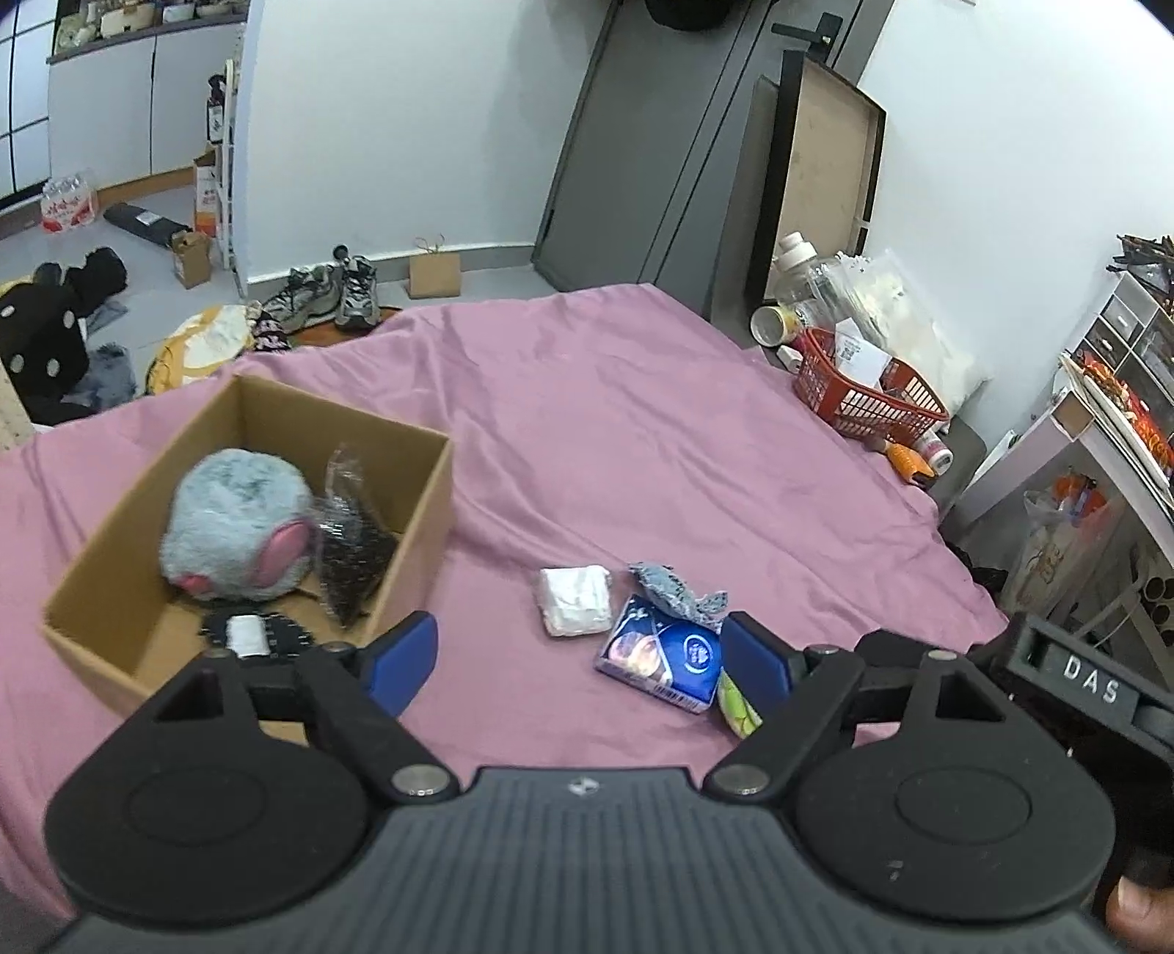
Question: Find a grey-blue plush. Give the pixel, then the depth in m.
Answer: (235, 536), 0.241 m

Question: At what distance from the camera does the grey-blue rag toy near (672, 588) appear?
Answer: 0.320 m

Question: Estimate the camera's range to the red basket.
Answer: 0.560 m

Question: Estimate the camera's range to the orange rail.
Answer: This photo doesn't show any orange rail.

Question: Locate the blue tissue pack with one point.
Answer: (661, 654)

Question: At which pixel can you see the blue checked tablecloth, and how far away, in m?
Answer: I don't see a blue checked tablecloth.

